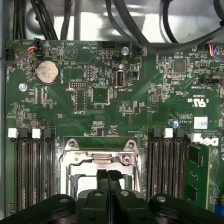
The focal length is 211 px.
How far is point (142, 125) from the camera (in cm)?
19.8
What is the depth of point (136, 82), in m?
0.197
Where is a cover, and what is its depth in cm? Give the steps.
Position in the image: (86, 156)
Edges: (60, 168), (140, 165)
Size in pixels = √((140 - 60)² + (168 - 165)²) = 80 px
Real size ≈ 7.4 cm
Depth = focal length · real size / size in pixels = 211 · 7.4 / 80 = 19.5 cm
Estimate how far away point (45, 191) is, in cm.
19.7
